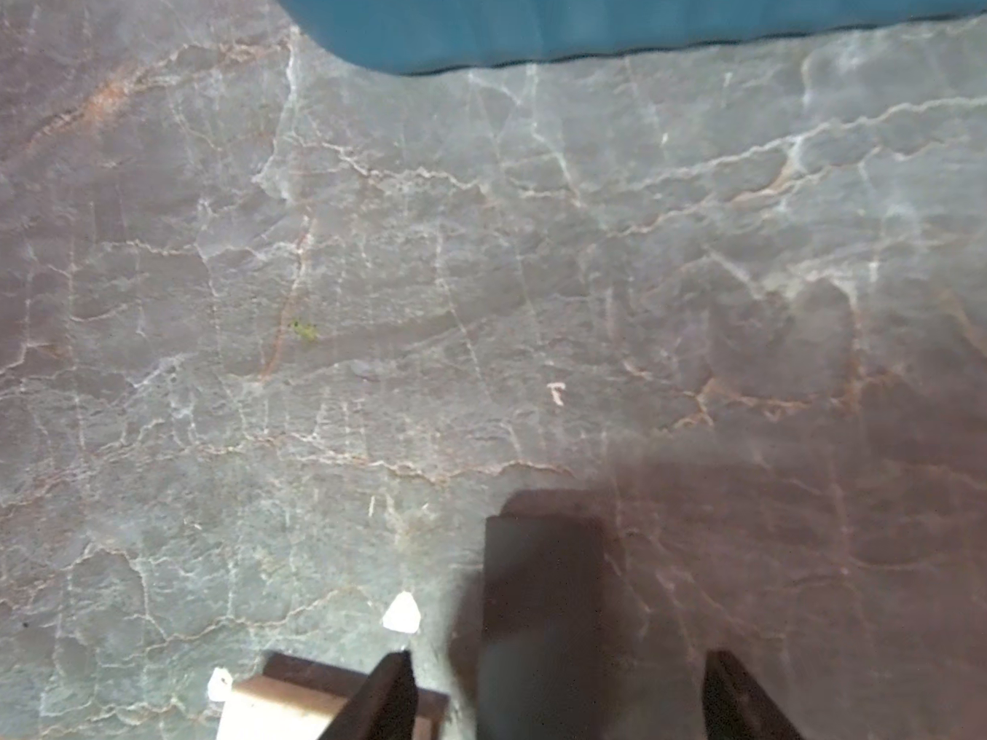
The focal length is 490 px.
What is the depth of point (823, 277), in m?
0.109
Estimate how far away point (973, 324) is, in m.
0.103
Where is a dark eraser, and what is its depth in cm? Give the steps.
Location: (540, 714)
Edge pixels: (482, 640), (601, 643)
Span in the image = √((601 - 482)² + (643 - 640)²) = 119 px
Physical span ≈ 2.4 cm
Depth = focal length × physical span / span in the image = 490 × 2.4 / 119 = 9.9 cm
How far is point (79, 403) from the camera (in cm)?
13.4
